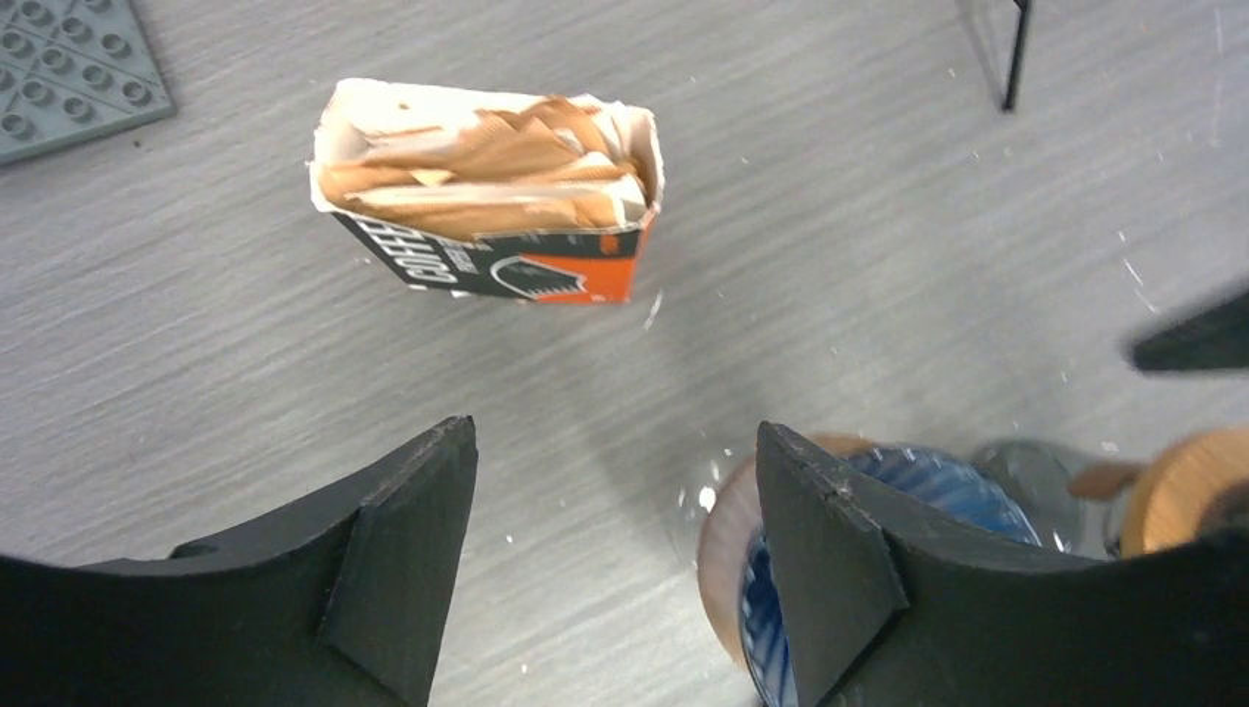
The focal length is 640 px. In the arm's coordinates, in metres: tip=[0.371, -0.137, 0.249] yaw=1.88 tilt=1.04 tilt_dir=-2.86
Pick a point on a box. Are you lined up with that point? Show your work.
Box: at (566, 265)
Spot straight below the gripper: (602, 454)
Gap right in the image ≈ -0.019 m
Gap up in the image ≈ 0.089 m
Image right, in the arm's axes = (cos(yaw), sin(yaw)) = (cos(1.88), sin(1.88)) = (-0.304, 0.953)
Image up, in the arm's axes = (-sin(yaw), cos(yaw)) = (-0.953, -0.304)
Move = gap right × image right + gap up × image up = -0.019 × (-0.304, 0.953) + 0.089 × (-0.953, -0.304) = (-0.079, -0.045) m
Goal = tip + move = (0.371, -0.137) + (-0.079, -0.045) = (0.292, -0.182) m
Distance to move = √((-0.079)² + (-0.045)²) = 0.091 m
Lined up (within 0.02 m)? 0.091 ≥ 0.02, so no
